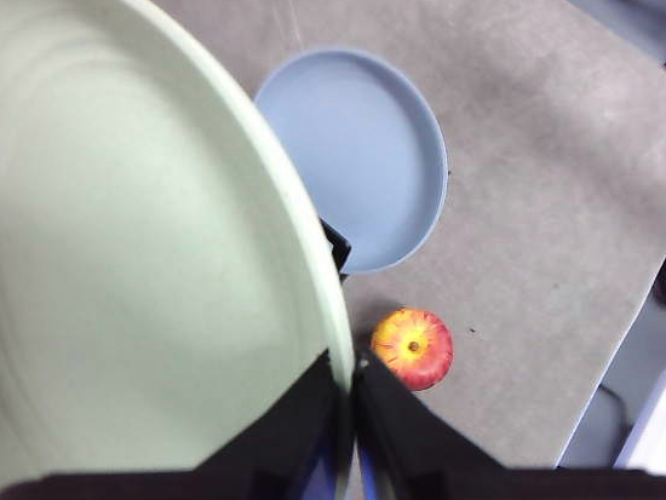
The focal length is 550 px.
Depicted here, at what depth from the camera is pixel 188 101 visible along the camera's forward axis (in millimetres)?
136

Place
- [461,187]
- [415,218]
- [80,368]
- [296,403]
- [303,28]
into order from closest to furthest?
[296,403], [80,368], [415,218], [461,187], [303,28]

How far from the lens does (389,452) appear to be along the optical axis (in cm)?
8.4

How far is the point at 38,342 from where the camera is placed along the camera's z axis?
18.4 cm

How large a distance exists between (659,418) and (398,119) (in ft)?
1.265

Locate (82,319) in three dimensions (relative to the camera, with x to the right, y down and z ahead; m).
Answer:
(-0.077, 0.021, 0.173)

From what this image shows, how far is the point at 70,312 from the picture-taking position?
17.4cm

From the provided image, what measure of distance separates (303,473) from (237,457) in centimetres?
1.0

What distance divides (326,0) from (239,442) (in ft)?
2.359

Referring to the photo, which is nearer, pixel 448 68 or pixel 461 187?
pixel 461 187

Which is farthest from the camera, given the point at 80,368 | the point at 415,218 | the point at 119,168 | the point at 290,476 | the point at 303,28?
the point at 303,28

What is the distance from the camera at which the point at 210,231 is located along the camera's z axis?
147mm

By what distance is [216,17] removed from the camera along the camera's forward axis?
673 mm

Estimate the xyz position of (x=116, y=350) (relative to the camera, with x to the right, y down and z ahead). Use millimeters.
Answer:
(-66, 31, 171)

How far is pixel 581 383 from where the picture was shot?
1.764 feet

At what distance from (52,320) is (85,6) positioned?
0.097 metres

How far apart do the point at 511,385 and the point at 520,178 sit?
0.246 metres

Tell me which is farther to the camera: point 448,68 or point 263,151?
point 448,68

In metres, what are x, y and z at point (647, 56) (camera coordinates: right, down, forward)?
(0.440, -0.272, 0.765)

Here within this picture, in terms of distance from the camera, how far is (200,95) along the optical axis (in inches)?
5.12

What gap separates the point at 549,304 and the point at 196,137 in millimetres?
511

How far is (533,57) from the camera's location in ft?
2.385
